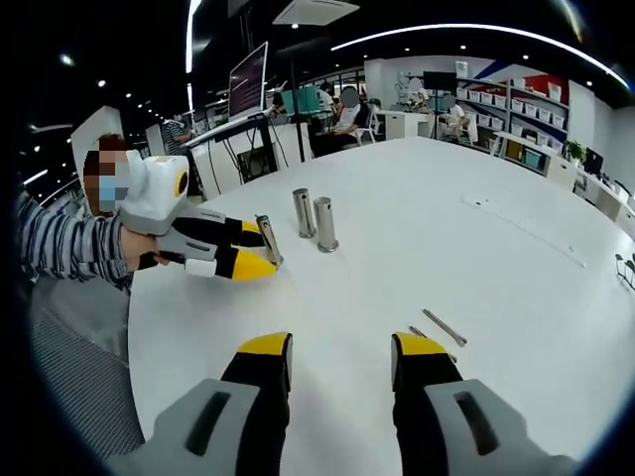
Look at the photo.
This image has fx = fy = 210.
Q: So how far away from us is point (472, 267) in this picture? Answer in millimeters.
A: It's roughly 208 millimeters from the lens.
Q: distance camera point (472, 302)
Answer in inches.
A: About 6.7 inches.
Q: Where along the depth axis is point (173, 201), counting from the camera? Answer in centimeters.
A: About 15.2 centimeters from the camera.
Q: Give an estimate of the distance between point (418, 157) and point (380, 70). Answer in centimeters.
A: My estimate is 579.5 centimeters.
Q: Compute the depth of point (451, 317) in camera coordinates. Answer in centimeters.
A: Roughly 16.3 centimeters from the viewpoint.
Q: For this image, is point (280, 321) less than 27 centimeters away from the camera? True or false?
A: True.
